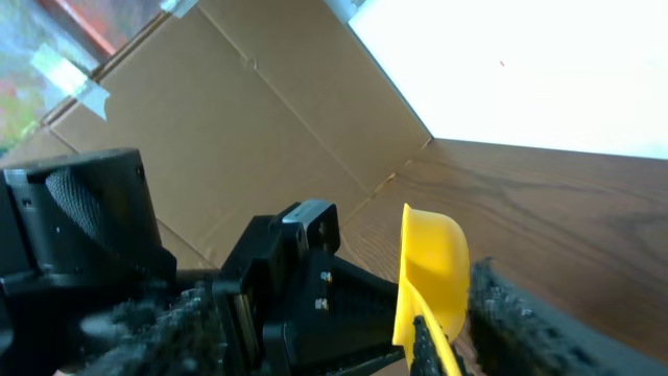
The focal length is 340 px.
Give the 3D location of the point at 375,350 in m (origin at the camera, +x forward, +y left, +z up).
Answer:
(0.159, -0.021, -0.078)

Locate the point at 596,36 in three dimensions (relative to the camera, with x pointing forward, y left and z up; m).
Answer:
(0.349, -0.276, 0.156)

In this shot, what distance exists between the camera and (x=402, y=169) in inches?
33.35

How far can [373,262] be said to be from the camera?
0.638 metres

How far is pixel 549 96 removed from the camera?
0.456 meters

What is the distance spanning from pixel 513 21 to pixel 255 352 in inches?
18.34

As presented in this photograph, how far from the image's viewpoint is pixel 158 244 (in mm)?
186

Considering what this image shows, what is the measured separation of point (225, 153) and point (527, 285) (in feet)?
2.007

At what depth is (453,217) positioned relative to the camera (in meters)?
0.572

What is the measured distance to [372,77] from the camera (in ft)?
2.593

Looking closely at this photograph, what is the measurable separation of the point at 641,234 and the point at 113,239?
1.521ft

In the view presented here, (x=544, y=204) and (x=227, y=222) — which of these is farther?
(x=227, y=222)

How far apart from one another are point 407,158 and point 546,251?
47.3 cm

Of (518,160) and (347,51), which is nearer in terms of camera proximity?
(518,160)

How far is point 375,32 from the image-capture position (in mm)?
709

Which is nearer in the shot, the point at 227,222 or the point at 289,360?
the point at 289,360

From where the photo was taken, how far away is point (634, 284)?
1.041ft
